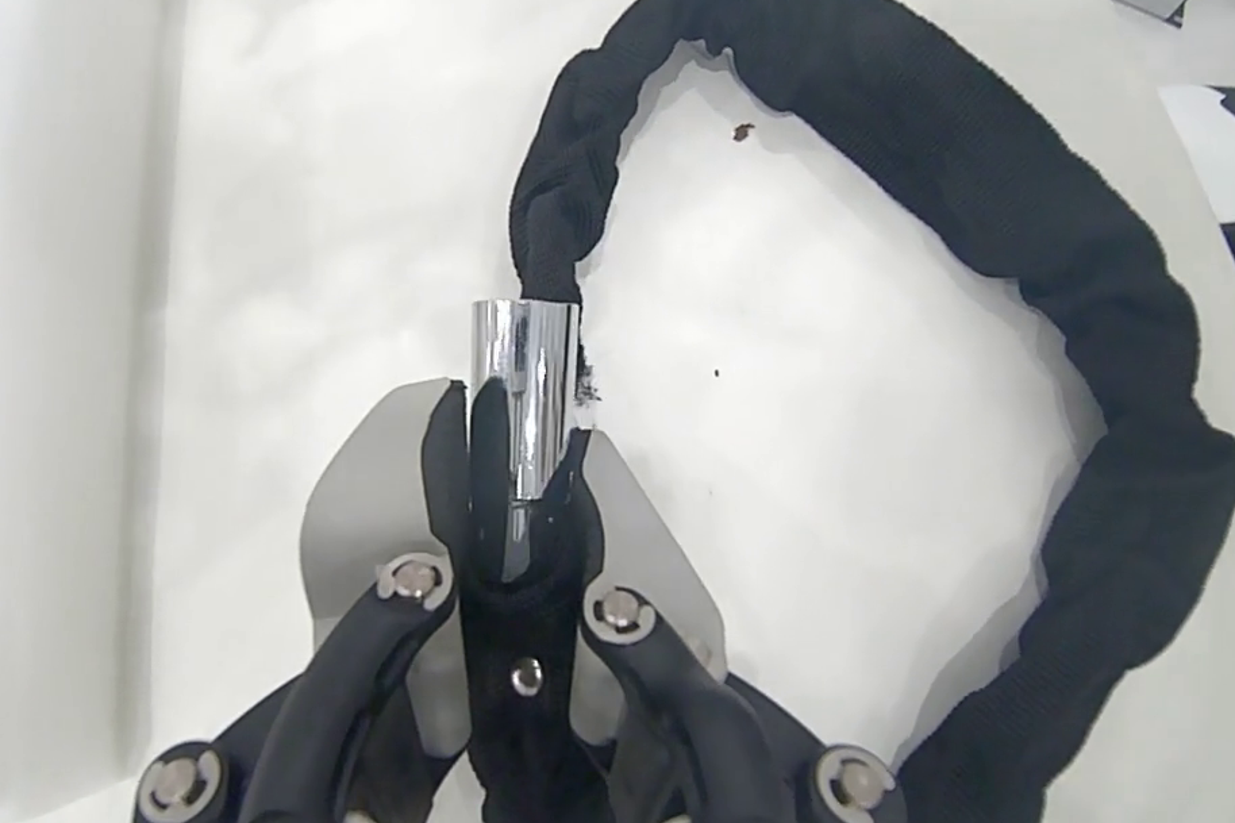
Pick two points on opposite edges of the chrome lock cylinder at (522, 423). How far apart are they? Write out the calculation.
Real size ≈ 4.9 cm
Opposite edges: (516, 572), (527, 300)
Size in pixels = sqrt((527 - 516)^2 + (572 - 300)^2) = 272 px
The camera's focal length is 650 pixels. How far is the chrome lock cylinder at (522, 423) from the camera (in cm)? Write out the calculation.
Distance = focal length * real size / size in pixels = 650 * 4.9 / 272 = 11.7 cm
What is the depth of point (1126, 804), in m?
0.13
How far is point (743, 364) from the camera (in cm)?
15.6
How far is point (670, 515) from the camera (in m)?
0.15
